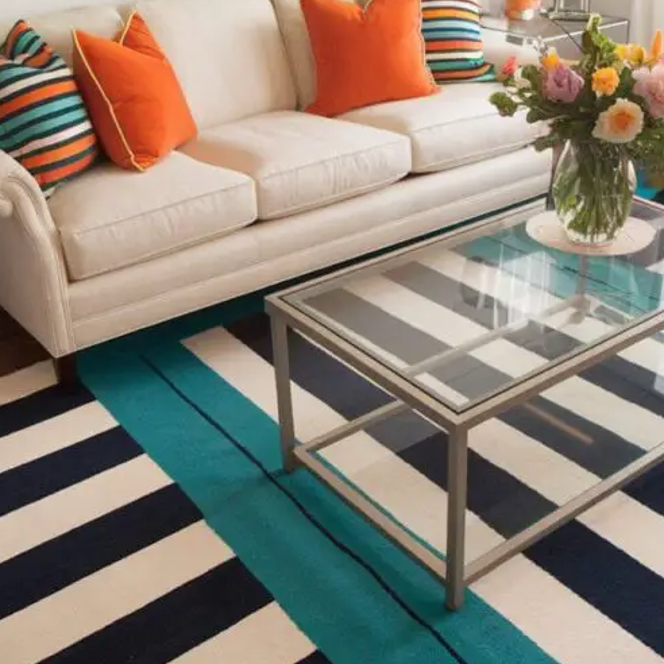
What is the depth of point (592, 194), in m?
2.418
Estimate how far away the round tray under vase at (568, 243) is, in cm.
254.7
